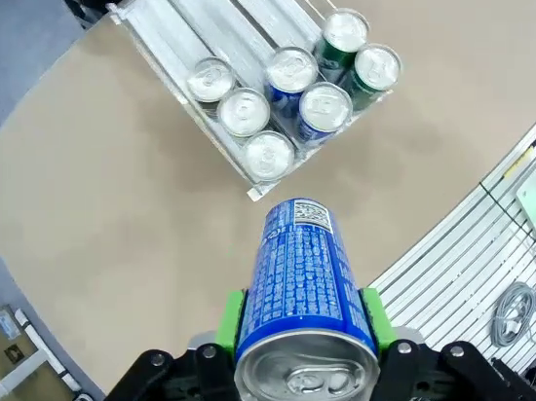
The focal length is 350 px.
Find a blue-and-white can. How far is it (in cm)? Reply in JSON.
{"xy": [305, 354], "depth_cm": 10.0}
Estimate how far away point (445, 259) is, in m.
0.649
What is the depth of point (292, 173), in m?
0.484
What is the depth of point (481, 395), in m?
0.077
